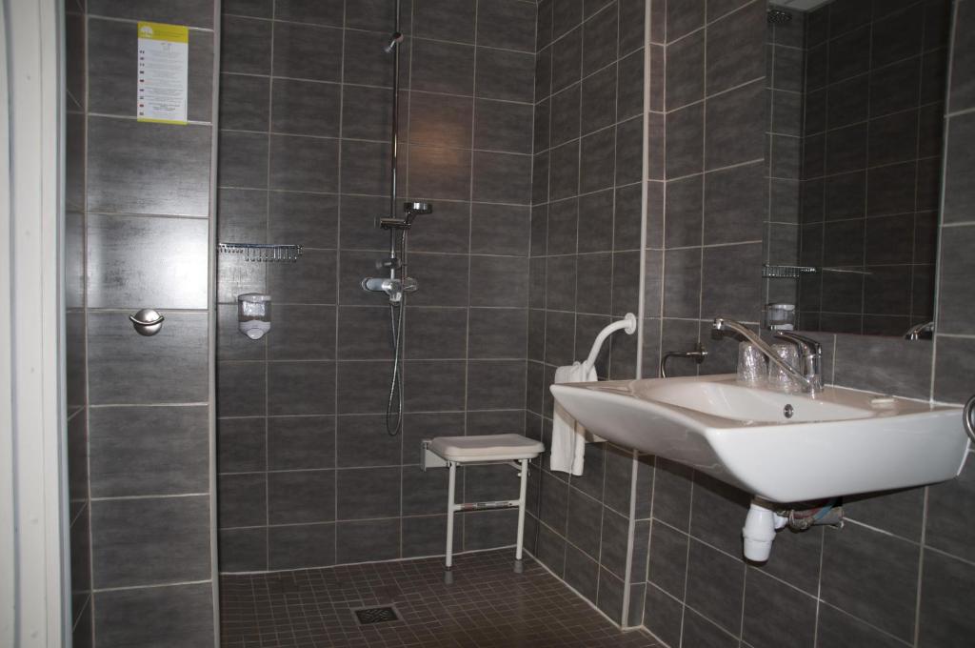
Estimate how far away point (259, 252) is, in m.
3.061
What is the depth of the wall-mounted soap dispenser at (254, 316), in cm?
296.3
